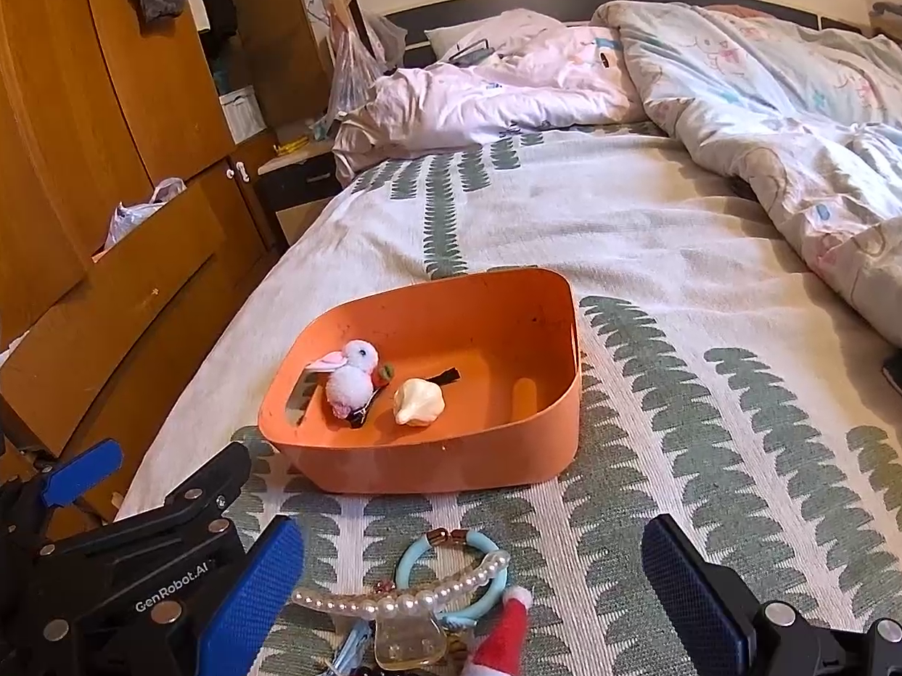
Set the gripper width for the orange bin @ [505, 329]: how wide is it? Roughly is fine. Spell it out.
Twenty-two centimetres
